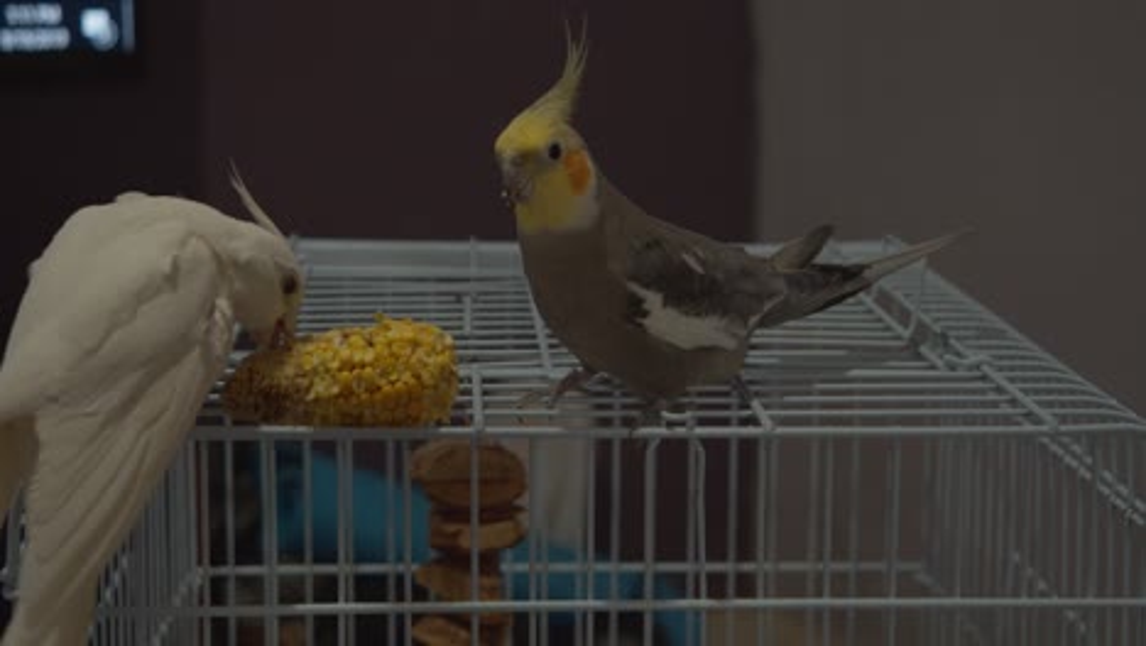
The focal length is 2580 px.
Give me the depth of the grey cockatiel near (647, 265). Report lengths in centimeters. Just the number. 111
